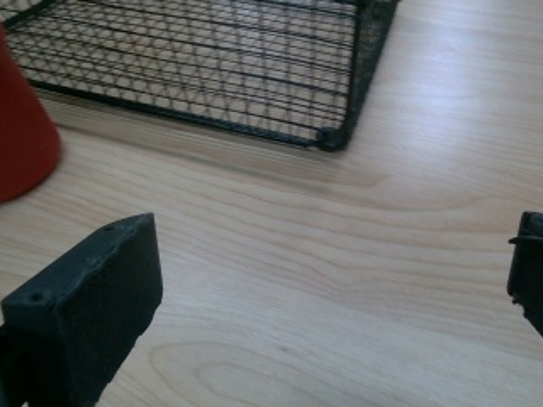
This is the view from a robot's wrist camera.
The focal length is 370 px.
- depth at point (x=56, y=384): 6 centimetres
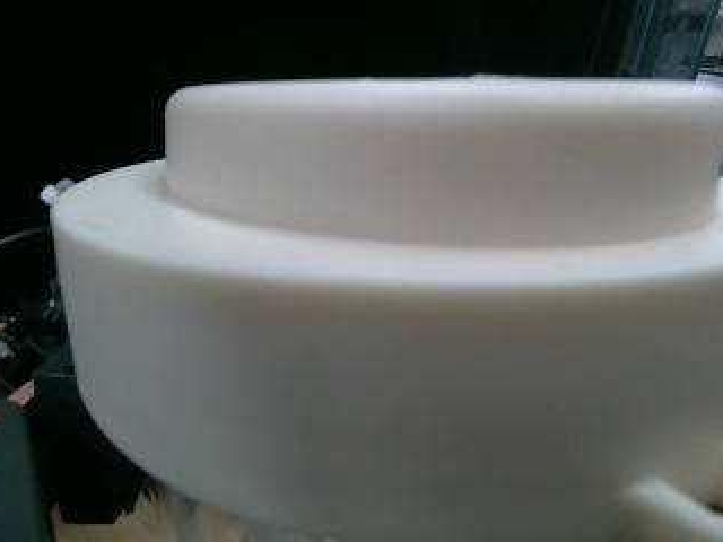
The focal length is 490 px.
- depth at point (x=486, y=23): 134 centimetres
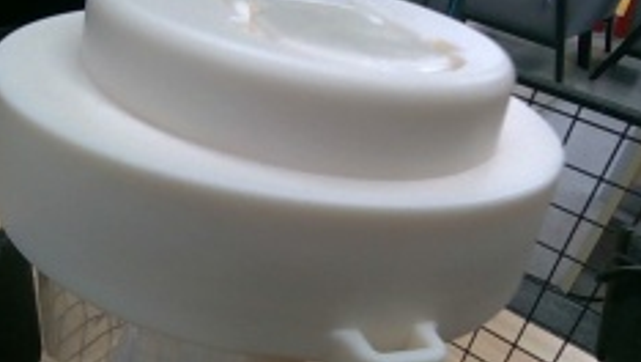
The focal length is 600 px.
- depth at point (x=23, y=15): 110 centimetres
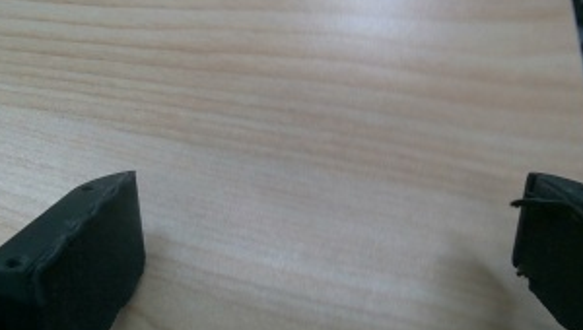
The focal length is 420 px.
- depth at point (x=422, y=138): 12 centimetres
